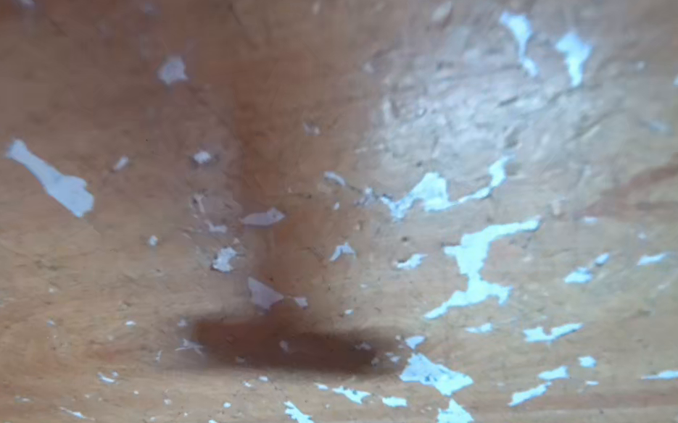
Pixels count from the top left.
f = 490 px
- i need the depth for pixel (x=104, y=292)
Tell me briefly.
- From where the picture was taken, pixel (x=104, y=292) is about 4.7 inches away.
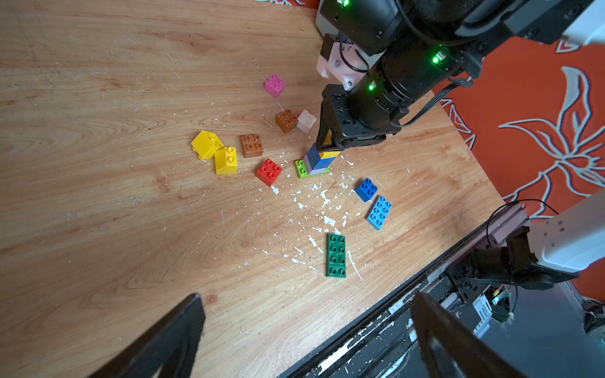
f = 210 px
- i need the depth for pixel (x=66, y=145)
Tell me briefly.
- From where the picture was taken, pixel (x=66, y=145) is about 11.3 inches away.
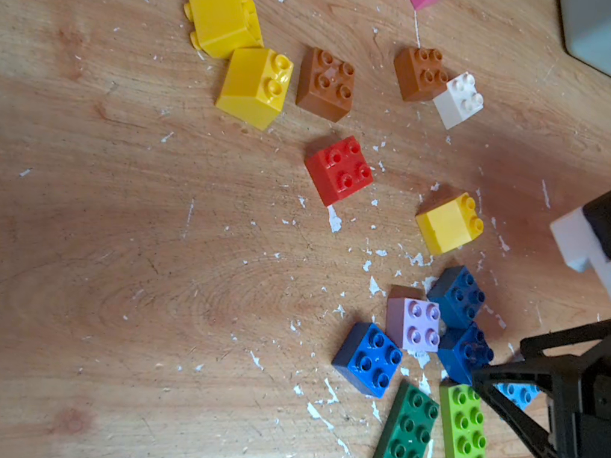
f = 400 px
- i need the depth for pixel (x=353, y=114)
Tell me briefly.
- From where the picture was taken, pixel (x=353, y=114) is about 11.7 inches away.
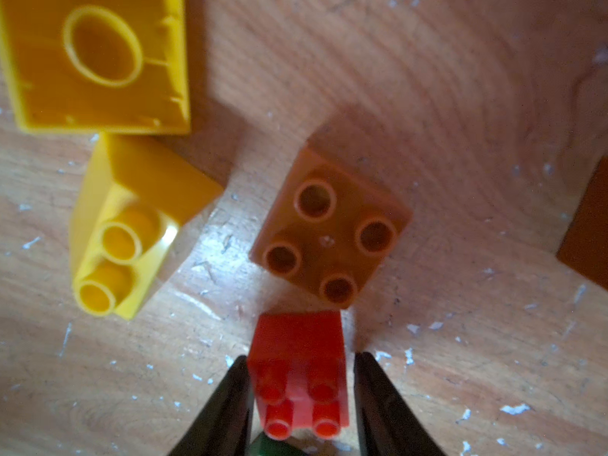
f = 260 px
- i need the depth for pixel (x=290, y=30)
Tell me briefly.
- From where the picture was taken, pixel (x=290, y=30) is about 2.6 inches away.
